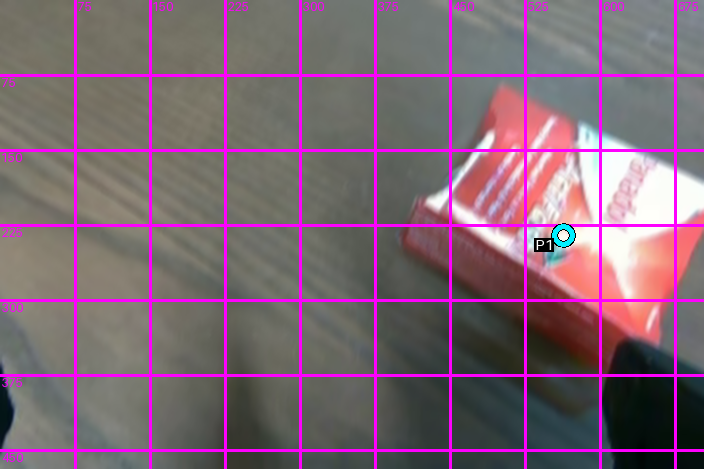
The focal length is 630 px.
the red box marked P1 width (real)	0.075m
